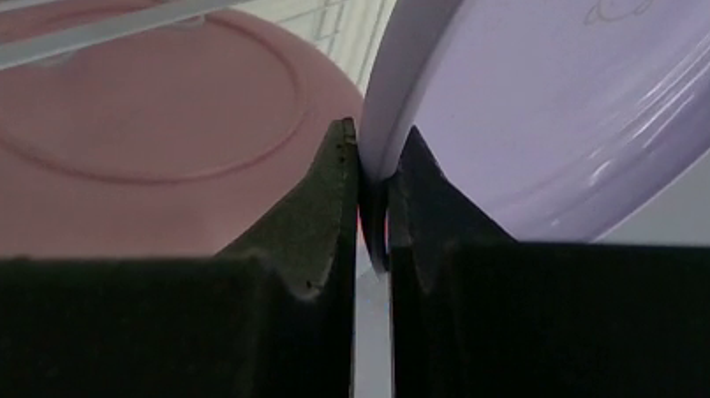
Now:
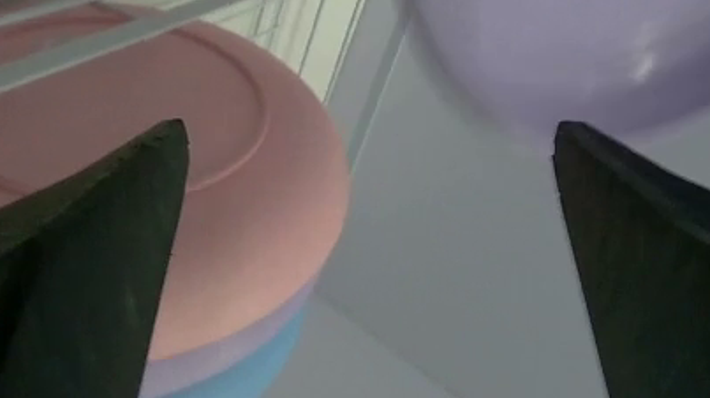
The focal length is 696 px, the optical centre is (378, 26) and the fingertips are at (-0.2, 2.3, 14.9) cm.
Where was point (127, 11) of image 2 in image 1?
out of view
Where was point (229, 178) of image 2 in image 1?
[249, 165]
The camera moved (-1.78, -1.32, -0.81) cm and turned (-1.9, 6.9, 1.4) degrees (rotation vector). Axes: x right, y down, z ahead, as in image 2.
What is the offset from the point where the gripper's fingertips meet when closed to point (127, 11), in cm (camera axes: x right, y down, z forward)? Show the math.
In image 1: out of view, so can't triangulate
Depth ≈ 30.6 cm
Right of the camera = (x - centre x) × depth / focal length = (127 - 378) × 30.6 / 696 = -11.0 cm
Down from the camera = (y - centre y) × depth / focal length = (11 - 26) × 30.6 / 696 = -0.7 cm
From the fingertips = (right, down, depth) - fingertips = (-11.0, -0.7, 30.6) - (-0.2, 2.3, 14.9) = (-10.8, -3.0, 15.7) cm
Is that point where the fingertips would close? no
